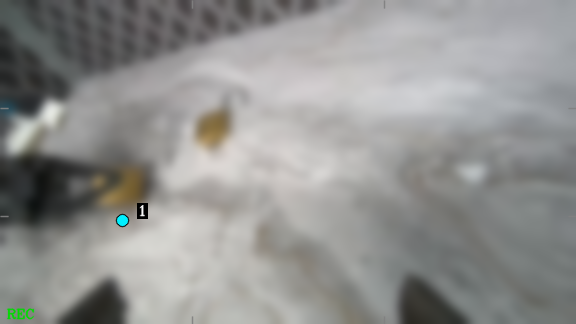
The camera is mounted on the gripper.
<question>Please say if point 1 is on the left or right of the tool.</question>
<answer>left</answer>
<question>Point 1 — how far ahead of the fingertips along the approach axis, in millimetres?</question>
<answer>234 mm</answer>
